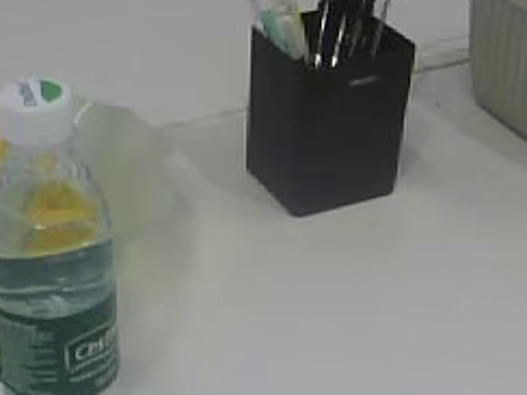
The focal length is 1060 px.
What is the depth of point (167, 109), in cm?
80.6
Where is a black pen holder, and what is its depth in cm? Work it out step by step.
Pixel: (325, 143)
Edge pixels: (249, 121), (404, 121)
Size in pixels = 404 - 249 = 155 px
Physical size ~ 9.9 cm
Depth = focal length * physical size / size in pixels = 1060 * 9.9 / 155 = 67.7 cm
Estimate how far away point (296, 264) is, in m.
0.65
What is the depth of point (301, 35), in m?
0.67
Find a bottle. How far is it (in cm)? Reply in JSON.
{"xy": [50, 221], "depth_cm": 45.6}
